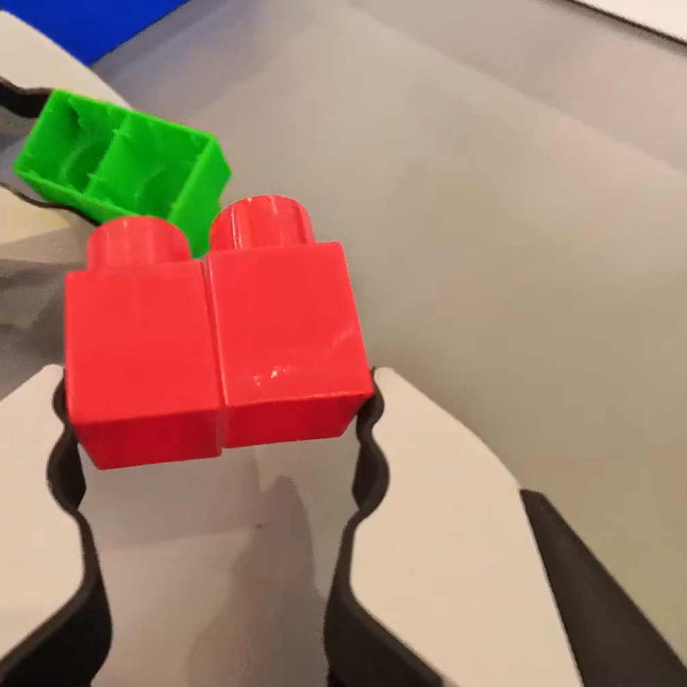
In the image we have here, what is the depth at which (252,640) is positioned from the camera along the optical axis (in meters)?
0.172

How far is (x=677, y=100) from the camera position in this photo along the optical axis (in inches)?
11.92

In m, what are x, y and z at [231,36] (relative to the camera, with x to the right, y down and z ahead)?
(-0.074, -0.182, 0.348)

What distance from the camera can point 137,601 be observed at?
17.6 centimetres

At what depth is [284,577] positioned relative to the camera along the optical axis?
0.184 m

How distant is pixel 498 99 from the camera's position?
0.308 metres

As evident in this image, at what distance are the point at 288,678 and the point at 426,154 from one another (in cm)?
23.8

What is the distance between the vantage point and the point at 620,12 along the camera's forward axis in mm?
331

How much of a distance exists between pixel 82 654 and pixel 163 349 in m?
0.063

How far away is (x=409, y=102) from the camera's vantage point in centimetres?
31.1

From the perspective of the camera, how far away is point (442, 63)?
0.324 meters

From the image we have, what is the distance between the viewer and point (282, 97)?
318 mm

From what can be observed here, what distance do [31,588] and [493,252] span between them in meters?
0.231

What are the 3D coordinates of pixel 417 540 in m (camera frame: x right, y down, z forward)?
(0.010, 0.029, 0.081)

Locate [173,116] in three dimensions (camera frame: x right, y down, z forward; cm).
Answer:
(-10.0, -12.6, 31.3)
